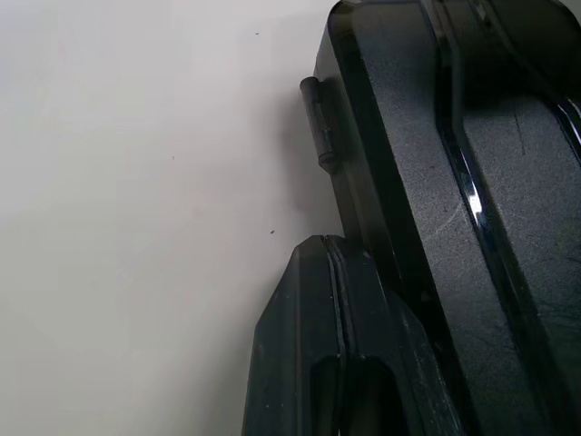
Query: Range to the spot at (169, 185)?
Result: 10.6 cm
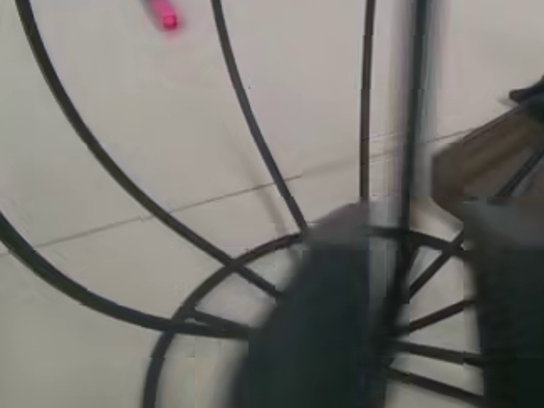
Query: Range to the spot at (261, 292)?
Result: 23.0 cm
